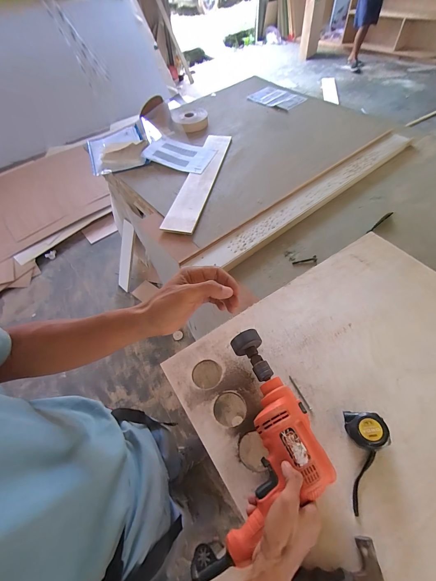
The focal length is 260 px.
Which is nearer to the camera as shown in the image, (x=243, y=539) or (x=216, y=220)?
(x=243, y=539)

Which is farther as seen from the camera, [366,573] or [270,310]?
[270,310]

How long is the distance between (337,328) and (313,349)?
82mm

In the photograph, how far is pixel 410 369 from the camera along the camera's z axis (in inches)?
21.22

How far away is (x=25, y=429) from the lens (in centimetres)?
28.1

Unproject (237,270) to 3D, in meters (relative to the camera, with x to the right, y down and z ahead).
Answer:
(0.059, -0.062, 0.798)

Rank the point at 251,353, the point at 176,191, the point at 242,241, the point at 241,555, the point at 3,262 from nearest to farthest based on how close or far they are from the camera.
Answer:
1. the point at 241,555
2. the point at 251,353
3. the point at 242,241
4. the point at 176,191
5. the point at 3,262

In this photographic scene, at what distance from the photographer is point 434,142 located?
1.112m

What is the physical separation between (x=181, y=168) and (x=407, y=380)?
1.058m

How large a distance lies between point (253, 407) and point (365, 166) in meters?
1.002

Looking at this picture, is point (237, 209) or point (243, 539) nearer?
point (243, 539)

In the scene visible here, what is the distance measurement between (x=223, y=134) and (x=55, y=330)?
47.89 inches

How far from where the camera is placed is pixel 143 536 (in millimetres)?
384

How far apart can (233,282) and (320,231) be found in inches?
23.57

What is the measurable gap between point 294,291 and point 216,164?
2.385 feet

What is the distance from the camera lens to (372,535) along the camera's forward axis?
396 millimetres

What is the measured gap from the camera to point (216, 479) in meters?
1.103

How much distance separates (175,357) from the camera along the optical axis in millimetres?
595

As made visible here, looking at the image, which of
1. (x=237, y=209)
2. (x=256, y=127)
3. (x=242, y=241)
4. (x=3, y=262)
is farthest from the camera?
(x=3, y=262)

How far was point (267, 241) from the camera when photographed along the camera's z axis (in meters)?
0.848

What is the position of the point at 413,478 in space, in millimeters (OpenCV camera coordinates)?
(326, 314, 439)

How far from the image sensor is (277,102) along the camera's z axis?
1.411m

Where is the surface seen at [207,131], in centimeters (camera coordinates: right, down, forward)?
(-5.2, -79.5, 131.2)
